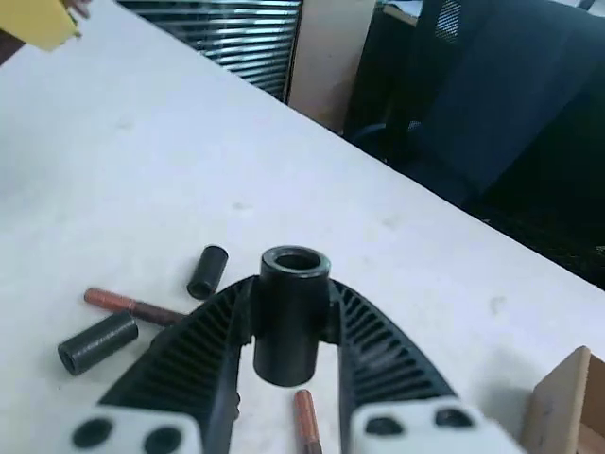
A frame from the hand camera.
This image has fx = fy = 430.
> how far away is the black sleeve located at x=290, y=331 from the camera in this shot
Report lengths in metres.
0.120 m.
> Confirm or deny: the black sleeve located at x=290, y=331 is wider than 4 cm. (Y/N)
N.
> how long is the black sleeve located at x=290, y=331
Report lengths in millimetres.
42 mm.
